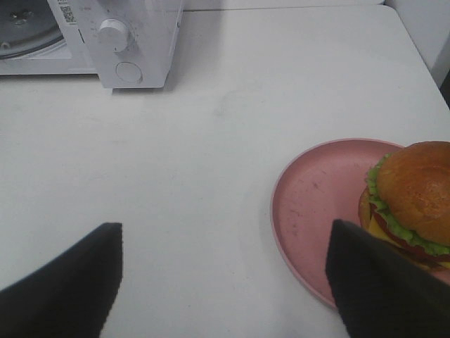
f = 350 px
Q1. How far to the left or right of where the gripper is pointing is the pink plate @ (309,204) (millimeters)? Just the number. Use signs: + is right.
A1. 98

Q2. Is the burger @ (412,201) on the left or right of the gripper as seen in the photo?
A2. right

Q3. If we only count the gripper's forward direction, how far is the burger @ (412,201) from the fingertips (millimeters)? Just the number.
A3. 133

